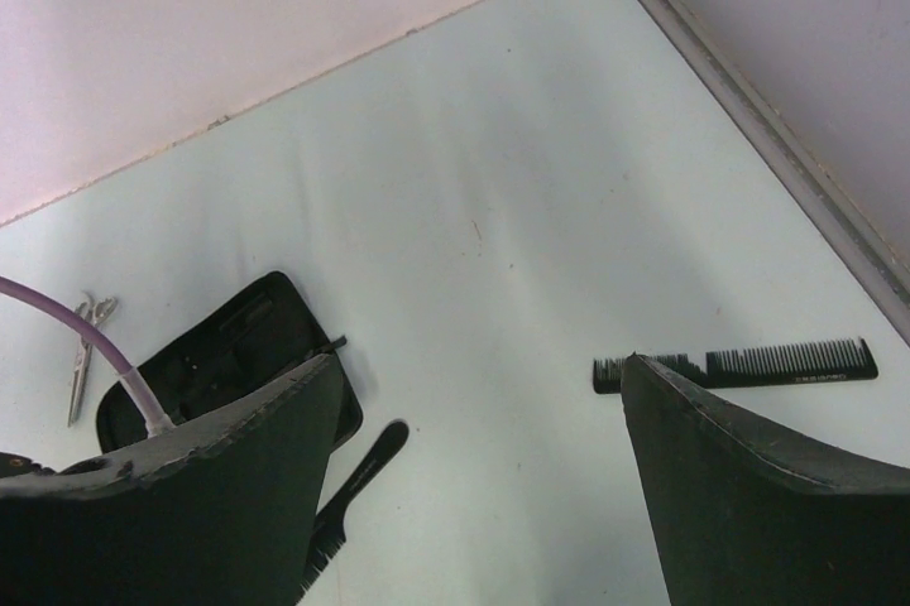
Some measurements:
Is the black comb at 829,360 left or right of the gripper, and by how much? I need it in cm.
Right by 23.8 centimetres.
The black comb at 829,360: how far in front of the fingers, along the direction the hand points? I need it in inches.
4.9 inches.
